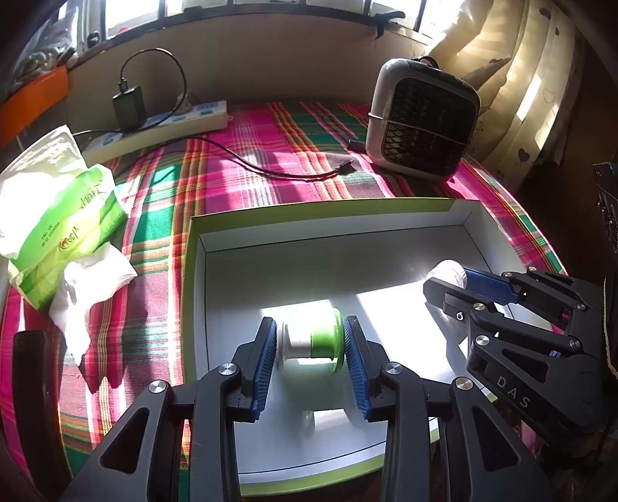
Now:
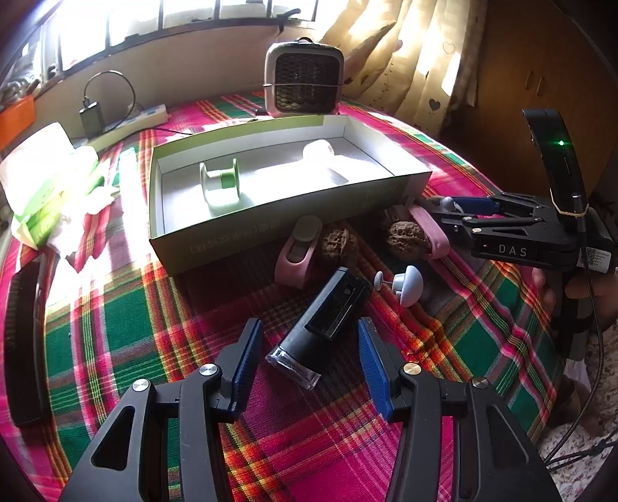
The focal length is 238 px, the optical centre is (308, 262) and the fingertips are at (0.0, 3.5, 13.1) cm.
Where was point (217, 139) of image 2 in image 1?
[304, 217]
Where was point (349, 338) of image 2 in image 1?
out of view
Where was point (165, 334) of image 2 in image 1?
out of view
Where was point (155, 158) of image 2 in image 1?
[198, 230]
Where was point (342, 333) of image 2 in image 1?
out of view
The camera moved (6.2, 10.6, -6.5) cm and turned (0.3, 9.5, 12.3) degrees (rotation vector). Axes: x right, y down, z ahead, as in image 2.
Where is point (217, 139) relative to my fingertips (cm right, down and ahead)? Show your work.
In image 1: (304, 217)
Lens distortion: too large to triangulate
Depth by eye: about 21.5 cm
Right of the camera: about -9.7 cm
Down from the camera: about -13.1 cm
Offset = (right, down, depth) - fingertips = (-9.7, -13.1, 21.5) - (0.0, 3.5, 13.1) = (-9.7, -16.6, 8.4) cm
Between the fingers? no
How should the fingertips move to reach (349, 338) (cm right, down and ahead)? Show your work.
In image 1: out of view, so can't triangulate
Depth by eye: about 12.9 cm
Right of the camera: about 2.3 cm
Down from the camera: about 4.3 cm
Offset = (right, down, depth) - fingertips = (2.3, 4.3, 12.9) - (0.0, 3.5, 13.1) = (2.3, 0.8, -0.2) cm
Between the fingers? maybe
